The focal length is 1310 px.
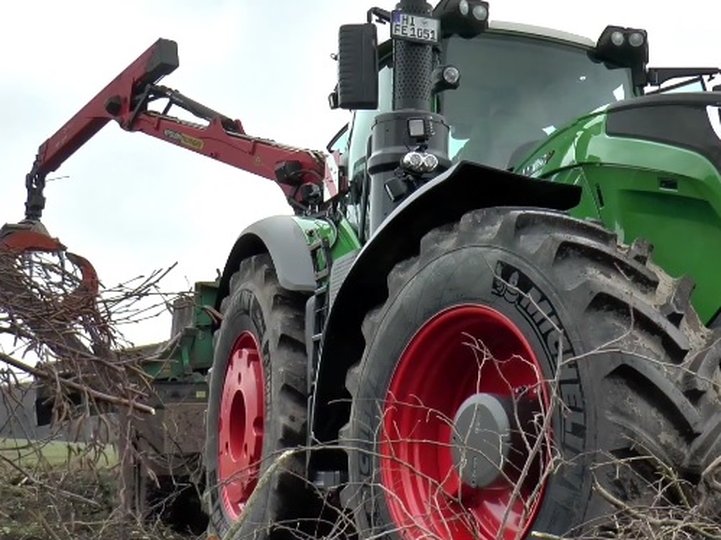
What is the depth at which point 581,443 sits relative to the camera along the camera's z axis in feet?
11.6

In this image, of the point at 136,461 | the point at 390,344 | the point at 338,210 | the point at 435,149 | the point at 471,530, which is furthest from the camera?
the point at 338,210

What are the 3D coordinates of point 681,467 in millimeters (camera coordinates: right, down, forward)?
(827, 509, 3340)

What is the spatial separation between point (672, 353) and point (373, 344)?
1.33 metres

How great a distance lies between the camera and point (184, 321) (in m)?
7.70

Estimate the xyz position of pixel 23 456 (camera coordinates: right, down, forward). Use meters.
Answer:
(-0.80, 0.45, 3.18)

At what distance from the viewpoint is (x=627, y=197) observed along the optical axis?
431 centimetres

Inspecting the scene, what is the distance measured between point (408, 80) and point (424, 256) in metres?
1.11

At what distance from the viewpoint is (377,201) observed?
531 centimetres

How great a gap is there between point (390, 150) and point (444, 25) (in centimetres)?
70

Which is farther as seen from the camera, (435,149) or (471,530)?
(435,149)

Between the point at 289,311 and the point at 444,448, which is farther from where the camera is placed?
the point at 289,311

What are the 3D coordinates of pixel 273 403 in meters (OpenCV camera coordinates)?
(-0.37, 0.58, 5.70)

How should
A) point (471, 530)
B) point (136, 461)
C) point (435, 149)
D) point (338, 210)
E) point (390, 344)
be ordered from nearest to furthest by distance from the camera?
1. point (471, 530)
2. point (136, 461)
3. point (390, 344)
4. point (435, 149)
5. point (338, 210)

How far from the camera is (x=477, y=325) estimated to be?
420cm

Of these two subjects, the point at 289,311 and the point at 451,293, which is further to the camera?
the point at 289,311

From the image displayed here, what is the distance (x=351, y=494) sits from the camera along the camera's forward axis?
452 cm

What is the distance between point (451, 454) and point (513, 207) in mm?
805

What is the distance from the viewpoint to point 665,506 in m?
3.32

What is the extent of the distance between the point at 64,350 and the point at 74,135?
22.2ft

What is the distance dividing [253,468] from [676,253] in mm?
2465

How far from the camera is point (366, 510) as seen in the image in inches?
174

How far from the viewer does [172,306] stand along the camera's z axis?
3.47 meters
